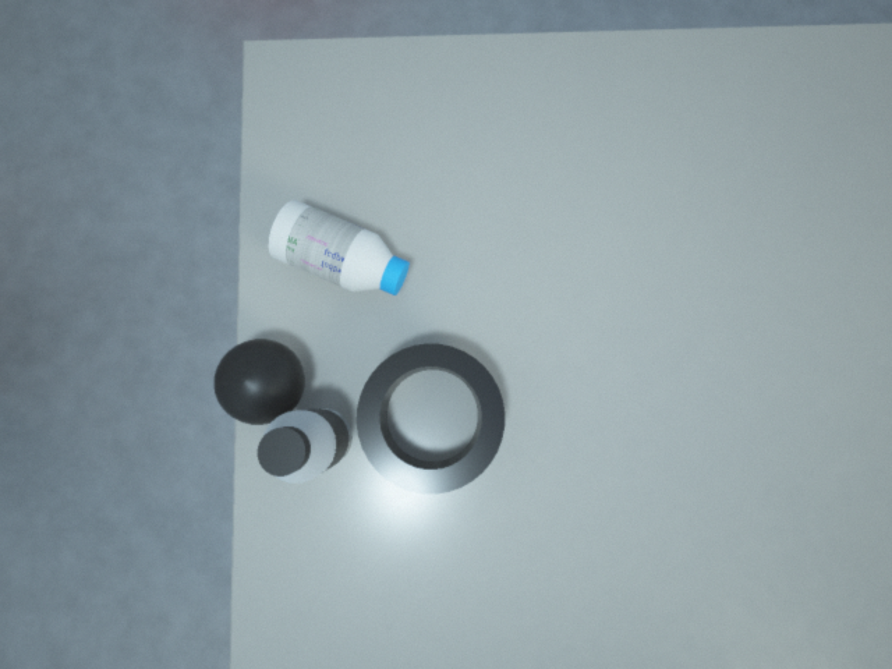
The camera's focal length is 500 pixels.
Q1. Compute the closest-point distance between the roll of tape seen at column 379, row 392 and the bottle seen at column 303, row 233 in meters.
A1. 0.05m

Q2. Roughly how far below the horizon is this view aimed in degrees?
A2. 83 deg

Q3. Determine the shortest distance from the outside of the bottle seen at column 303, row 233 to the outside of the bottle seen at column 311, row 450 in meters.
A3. 0.10m

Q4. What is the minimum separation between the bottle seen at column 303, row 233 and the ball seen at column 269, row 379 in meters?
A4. 0.06m

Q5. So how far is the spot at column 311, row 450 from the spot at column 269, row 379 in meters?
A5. 0.07m

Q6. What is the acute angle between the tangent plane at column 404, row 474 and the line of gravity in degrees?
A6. 89 deg

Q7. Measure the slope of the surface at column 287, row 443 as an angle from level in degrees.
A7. 0 deg

